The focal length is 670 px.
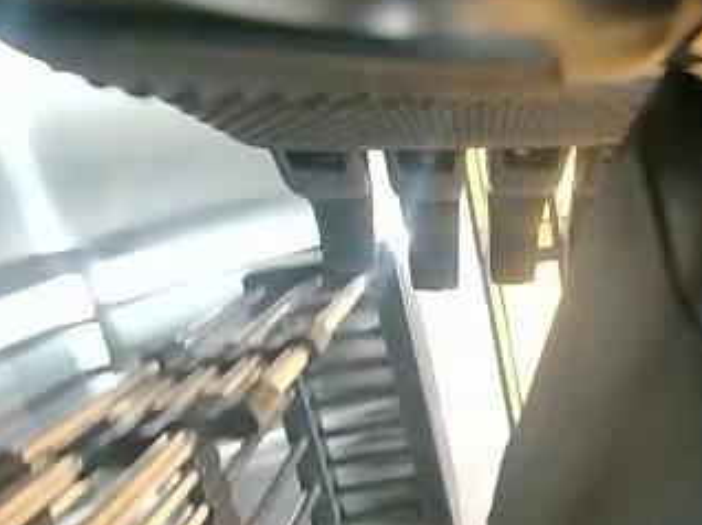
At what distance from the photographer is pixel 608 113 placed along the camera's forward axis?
0.079 meters

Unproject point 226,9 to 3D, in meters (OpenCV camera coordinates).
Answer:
(-0.009, -0.019, 0.058)

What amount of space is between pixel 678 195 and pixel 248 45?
38 millimetres

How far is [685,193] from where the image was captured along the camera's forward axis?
45mm

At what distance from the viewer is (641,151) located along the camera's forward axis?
0.169 feet

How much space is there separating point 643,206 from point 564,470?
0.024m

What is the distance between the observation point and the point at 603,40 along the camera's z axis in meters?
0.054

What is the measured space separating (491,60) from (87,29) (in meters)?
0.033

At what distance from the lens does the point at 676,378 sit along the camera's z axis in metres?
0.044

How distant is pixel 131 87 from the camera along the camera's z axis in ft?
0.245

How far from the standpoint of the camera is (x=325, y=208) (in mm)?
155

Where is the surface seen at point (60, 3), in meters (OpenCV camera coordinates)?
(-0.021, -0.019, 0.061)

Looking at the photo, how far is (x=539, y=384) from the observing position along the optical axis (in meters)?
0.061

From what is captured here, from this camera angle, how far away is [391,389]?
39.6cm

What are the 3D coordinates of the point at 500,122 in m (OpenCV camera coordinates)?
(0.018, -0.017, 0.083)
